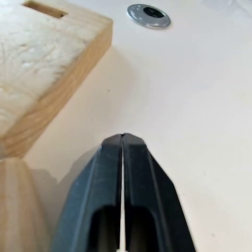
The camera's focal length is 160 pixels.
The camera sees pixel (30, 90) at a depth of 8.4 centimetres.
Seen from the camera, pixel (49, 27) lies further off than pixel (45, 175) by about 3.0 centimetres.
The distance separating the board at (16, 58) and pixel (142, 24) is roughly 15.9 centimetres.
